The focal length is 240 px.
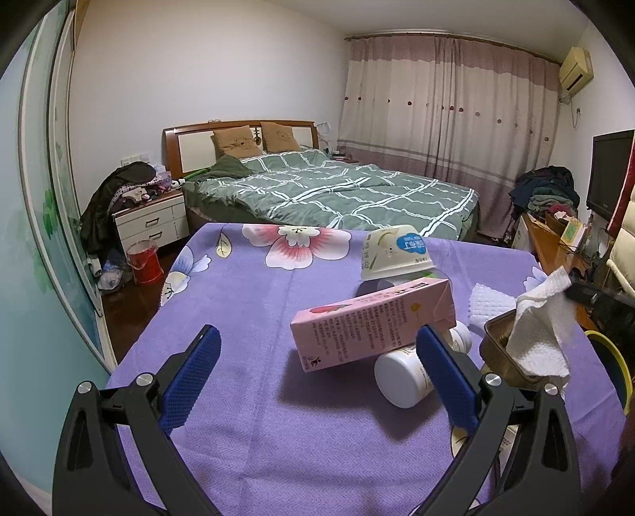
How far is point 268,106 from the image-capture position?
2266 mm

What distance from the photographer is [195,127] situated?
5.758ft

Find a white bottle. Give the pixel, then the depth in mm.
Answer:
(401,377), 146 mm

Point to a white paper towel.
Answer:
(543, 329)

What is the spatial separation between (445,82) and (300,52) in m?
1.81

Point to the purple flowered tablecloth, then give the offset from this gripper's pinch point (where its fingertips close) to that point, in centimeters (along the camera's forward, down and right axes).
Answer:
[245, 301], offset (13.3, 1.0, -7.7)

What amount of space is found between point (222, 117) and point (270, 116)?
0.61 m

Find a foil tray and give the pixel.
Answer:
(500, 349)

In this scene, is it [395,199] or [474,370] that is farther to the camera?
[395,199]

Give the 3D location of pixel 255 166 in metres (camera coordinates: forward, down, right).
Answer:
(1.911, -0.806, -0.501)

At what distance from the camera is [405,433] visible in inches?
5.42

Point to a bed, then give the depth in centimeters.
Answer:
[337,190], 135.3 centimeters

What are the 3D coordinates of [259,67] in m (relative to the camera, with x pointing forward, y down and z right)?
(1.953, -2.074, -0.593)

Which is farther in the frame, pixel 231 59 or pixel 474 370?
pixel 231 59

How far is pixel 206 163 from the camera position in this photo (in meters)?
1.96

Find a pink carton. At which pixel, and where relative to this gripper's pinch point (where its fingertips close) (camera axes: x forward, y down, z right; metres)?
(369, 321), offset (0.032, 0.006, 0.038)

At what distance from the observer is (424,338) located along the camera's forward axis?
0.327ft

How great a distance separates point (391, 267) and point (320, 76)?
336.8 centimetres

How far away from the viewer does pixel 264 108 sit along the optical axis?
2.25m

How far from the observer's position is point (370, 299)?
0.18m

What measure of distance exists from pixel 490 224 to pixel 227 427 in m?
3.13

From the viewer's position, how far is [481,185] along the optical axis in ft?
7.48

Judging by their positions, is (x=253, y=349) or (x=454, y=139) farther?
(x=454, y=139)
